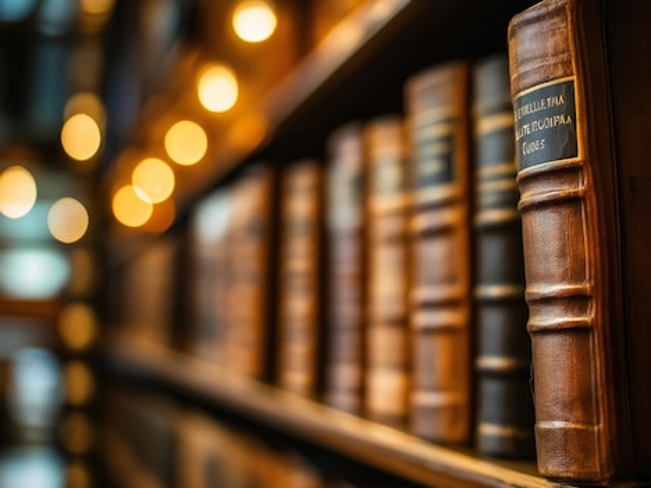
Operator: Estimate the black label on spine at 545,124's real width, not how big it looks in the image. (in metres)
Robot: 0.045
